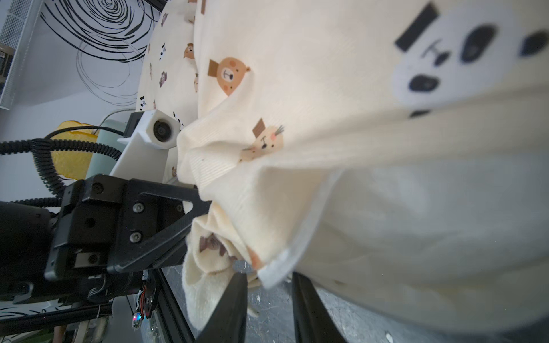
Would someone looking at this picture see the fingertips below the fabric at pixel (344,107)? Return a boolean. True
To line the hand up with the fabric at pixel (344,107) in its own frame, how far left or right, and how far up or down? 2.8 centimeters right; 7.5 centimeters up
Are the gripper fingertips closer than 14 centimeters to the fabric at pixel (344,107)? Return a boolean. True
